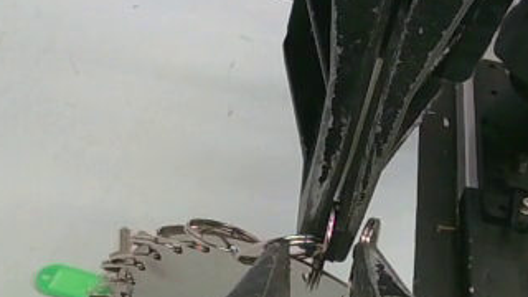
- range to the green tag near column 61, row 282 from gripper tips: 32 cm
